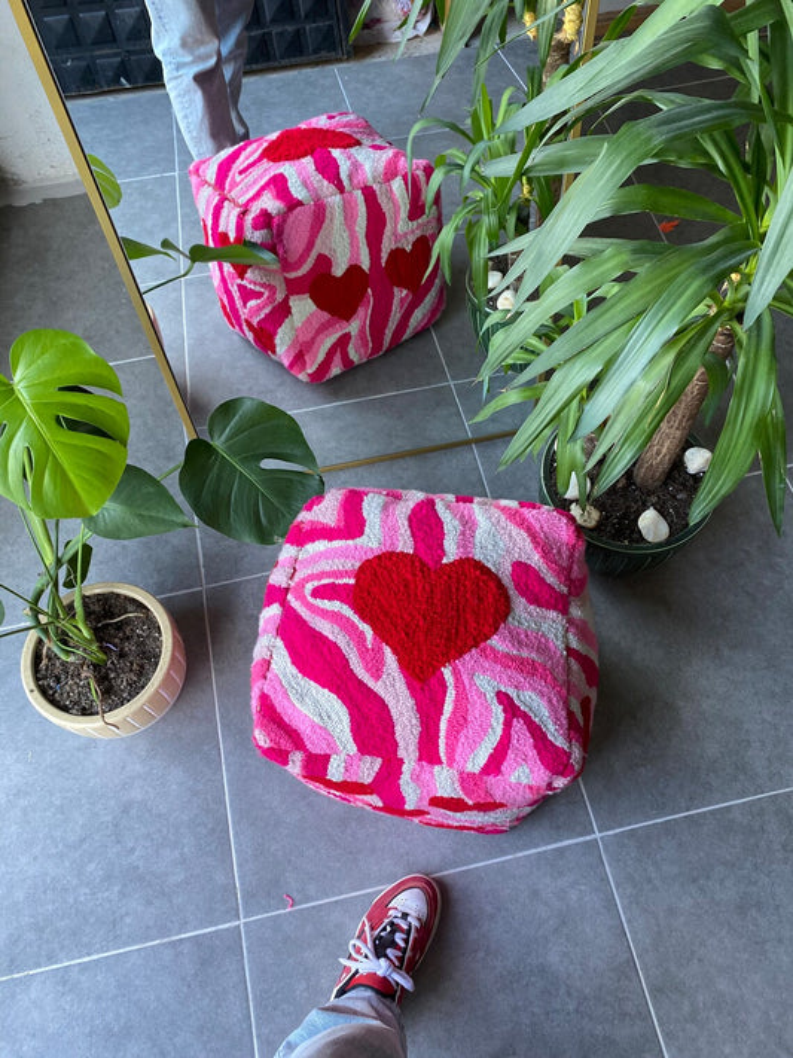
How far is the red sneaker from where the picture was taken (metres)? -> 1.50 m
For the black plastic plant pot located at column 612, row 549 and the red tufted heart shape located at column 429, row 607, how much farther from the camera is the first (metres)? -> 0.23 m
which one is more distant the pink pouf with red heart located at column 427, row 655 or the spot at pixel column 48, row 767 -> the spot at pixel column 48, row 767
